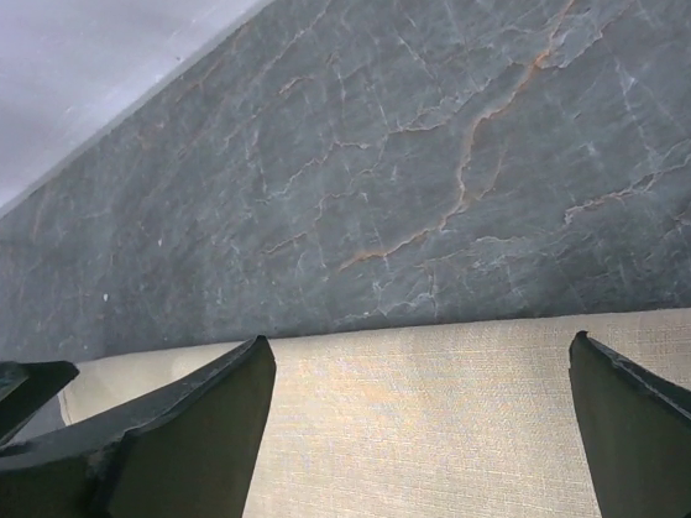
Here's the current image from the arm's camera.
The left/right displacement of the napkin seen at (461, 424) relative to the tool tip is 0.6 inches right.
The camera sees the napkin seen at (461, 424) at a depth of 8.8 inches.
